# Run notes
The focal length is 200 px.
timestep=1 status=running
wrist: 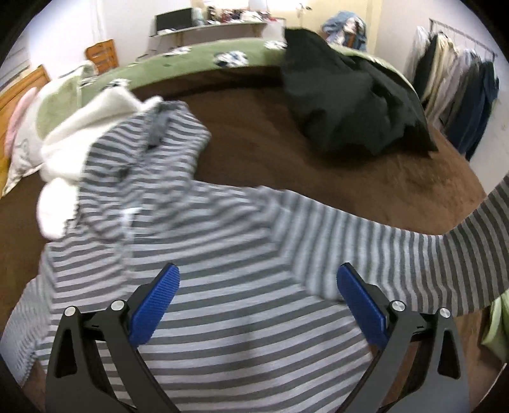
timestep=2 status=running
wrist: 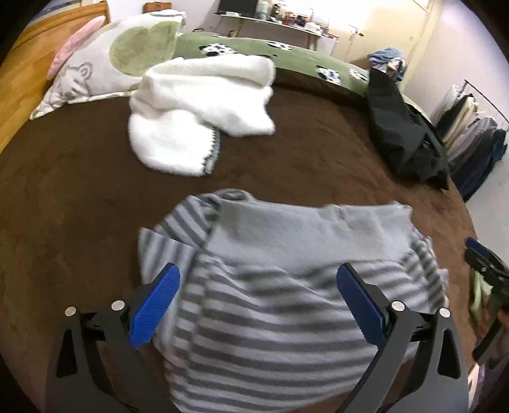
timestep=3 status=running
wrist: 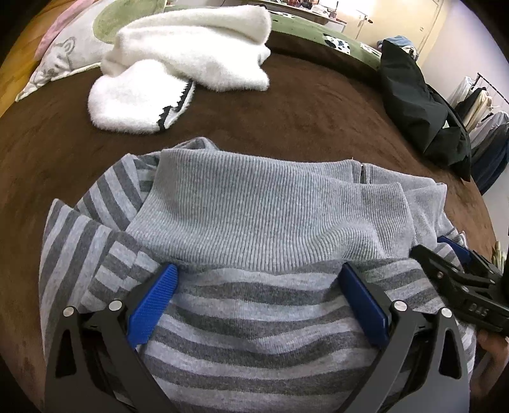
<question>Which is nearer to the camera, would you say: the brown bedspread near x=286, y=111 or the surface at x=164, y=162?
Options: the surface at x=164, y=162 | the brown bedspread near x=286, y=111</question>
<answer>the surface at x=164, y=162</answer>
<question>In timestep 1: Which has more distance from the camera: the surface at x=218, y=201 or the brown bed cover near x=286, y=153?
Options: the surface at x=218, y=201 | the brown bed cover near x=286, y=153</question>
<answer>the brown bed cover near x=286, y=153</answer>
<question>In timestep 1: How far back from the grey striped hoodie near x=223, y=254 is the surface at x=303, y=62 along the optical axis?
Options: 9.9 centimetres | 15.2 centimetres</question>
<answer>15.2 centimetres</answer>
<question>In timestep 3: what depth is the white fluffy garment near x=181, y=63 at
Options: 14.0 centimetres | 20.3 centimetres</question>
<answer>20.3 centimetres</answer>
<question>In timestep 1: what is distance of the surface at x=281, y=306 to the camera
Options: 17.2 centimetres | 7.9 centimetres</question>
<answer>17.2 centimetres</answer>
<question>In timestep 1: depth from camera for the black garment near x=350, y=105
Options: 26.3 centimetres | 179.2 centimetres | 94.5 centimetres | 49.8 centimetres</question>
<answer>26.3 centimetres</answer>
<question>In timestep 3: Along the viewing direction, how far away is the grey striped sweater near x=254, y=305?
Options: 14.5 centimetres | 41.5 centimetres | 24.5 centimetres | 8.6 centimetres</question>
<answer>8.6 centimetres</answer>
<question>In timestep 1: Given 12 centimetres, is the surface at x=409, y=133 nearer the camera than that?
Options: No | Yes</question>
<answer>No</answer>
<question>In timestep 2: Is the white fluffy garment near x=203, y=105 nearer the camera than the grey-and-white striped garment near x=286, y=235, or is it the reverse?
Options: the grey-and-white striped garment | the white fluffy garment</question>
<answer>the grey-and-white striped garment</answer>
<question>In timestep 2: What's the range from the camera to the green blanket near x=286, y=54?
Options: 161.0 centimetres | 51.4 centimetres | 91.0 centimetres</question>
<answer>51.4 centimetres</answer>
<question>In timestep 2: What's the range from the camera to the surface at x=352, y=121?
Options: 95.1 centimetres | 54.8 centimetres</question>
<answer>54.8 centimetres</answer>
